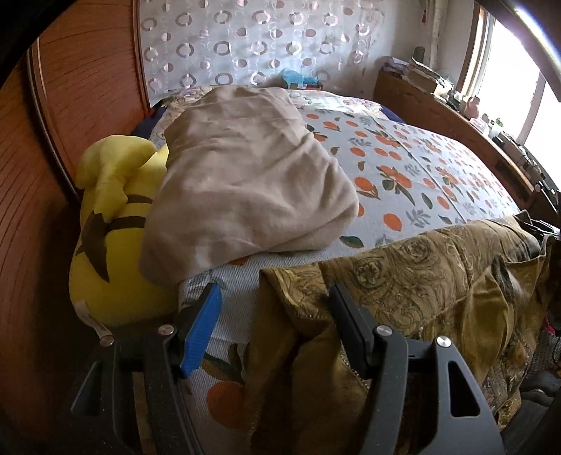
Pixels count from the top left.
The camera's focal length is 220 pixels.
the spot at (183, 143) depth from viewpoint	178 mm
the spot at (282, 167) depth estimate	163 mm
depth of the spot at (295, 174)	160 mm
the spot at (313, 76) camera distance	1597 mm
